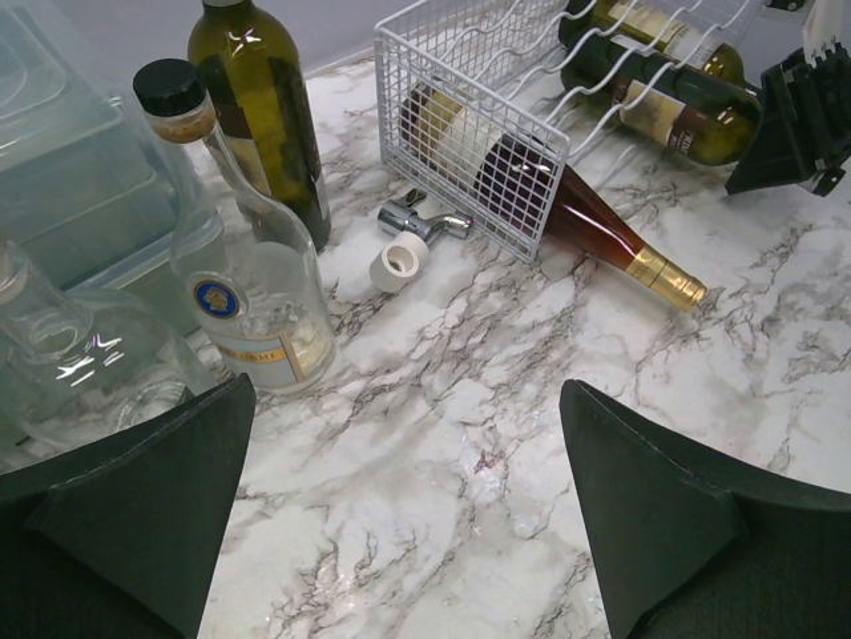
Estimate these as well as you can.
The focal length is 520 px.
Turn this photo 90° to the right: does the black cap at (169, 89) end up above or below the gold cap at (652, 269)?
above
Sorting the image centre and the olive-green wine bottle at (243, 52) by x ascending, which comes first, the object or the centre?
the object
In the camera's image, would moving the olive-green wine bottle at (243, 52) straight to the left head it toward the gold cap at (652, 269)?
no
Flicking between left and right images of a stereo camera here, which would appear to jump less: the gold cap at (652, 269) or the black cap at (169, 89)?
the gold cap
If this scene were split into depth-ordered layers for compositing, would the layer for the black cap at (169, 89) sit above the layer for the gold cap at (652, 269)?
yes
